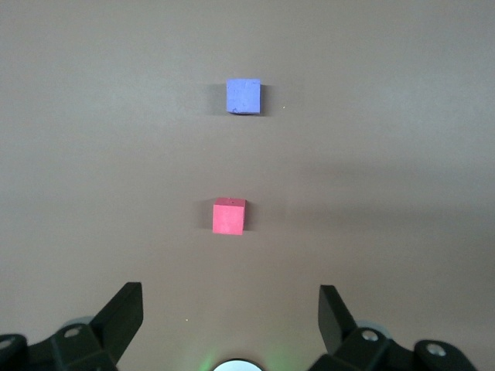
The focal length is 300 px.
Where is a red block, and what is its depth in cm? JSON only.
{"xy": [229, 216], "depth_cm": 59.0}
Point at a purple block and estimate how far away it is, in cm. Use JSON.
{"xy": [244, 97], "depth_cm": 54.6}
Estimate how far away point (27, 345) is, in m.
0.10
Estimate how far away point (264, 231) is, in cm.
65.5
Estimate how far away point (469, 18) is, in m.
0.56
